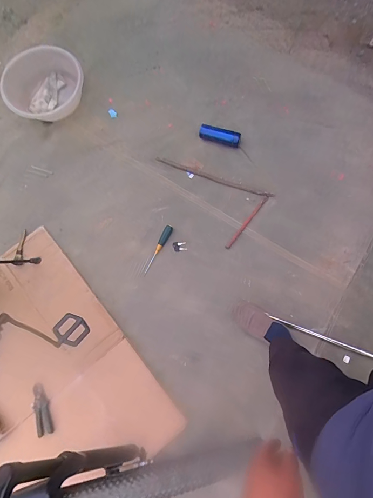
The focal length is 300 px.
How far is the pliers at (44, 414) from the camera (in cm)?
105.5
